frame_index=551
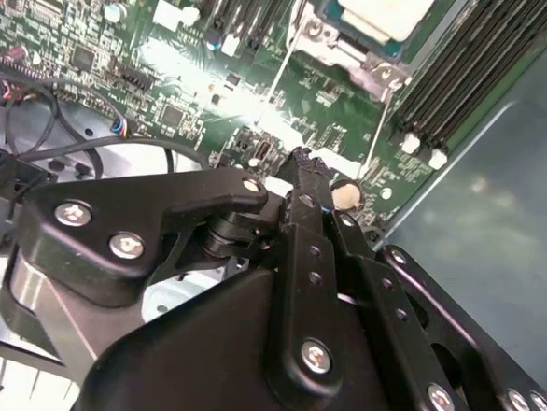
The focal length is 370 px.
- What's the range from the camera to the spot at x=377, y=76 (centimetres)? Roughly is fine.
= 20
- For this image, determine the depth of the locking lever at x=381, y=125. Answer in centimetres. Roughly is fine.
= 22
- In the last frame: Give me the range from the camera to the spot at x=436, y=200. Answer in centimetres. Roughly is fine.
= 23
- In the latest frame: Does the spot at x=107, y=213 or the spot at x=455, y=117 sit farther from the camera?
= spot at x=455, y=117
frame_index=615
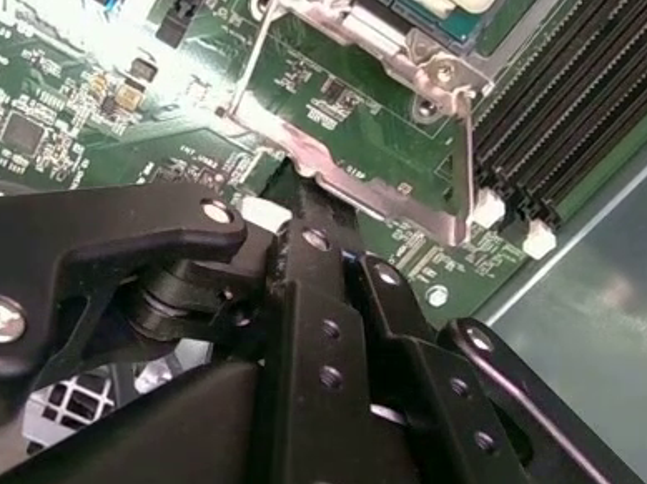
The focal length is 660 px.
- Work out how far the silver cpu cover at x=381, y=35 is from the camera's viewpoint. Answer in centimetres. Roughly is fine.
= 18
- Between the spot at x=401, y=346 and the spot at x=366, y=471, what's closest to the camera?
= spot at x=366, y=471
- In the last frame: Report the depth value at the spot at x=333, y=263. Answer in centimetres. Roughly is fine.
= 13
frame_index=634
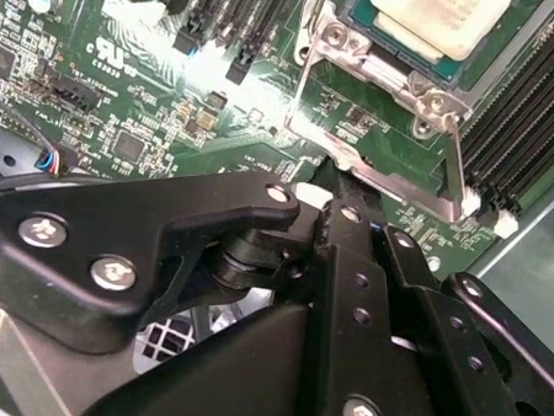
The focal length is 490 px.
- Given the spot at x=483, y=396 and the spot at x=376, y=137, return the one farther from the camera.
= spot at x=376, y=137
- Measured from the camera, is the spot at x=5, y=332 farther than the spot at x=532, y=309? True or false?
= False
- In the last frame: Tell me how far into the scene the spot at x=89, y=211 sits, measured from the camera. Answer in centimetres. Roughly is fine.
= 8
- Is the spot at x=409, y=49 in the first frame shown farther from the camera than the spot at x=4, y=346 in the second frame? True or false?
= True
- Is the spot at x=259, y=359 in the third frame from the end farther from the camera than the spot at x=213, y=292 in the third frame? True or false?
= False
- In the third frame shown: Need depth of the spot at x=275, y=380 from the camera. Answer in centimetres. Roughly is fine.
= 7
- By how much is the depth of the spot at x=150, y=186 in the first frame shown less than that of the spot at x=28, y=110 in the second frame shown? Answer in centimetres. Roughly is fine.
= 10
